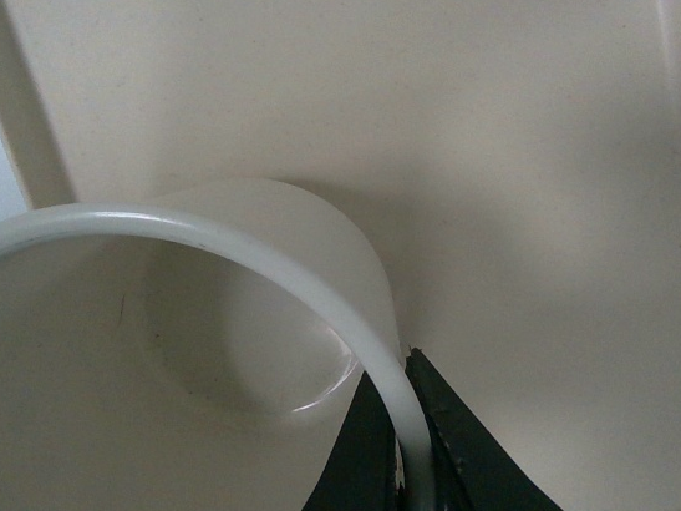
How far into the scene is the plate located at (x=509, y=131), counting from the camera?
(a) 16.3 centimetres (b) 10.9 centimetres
(a) 16.3 centimetres
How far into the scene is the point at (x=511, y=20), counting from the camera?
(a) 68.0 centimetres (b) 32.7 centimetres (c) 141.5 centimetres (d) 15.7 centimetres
(d) 15.7 centimetres
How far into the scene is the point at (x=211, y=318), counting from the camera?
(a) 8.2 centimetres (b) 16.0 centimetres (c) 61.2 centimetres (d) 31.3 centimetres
(b) 16.0 centimetres
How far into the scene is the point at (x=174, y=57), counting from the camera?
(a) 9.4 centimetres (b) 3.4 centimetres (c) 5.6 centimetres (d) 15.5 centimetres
(d) 15.5 centimetres
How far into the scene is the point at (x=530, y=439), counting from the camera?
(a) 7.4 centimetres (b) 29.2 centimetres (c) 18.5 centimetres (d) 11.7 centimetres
(c) 18.5 centimetres
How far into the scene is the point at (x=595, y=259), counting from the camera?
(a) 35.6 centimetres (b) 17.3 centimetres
(b) 17.3 centimetres
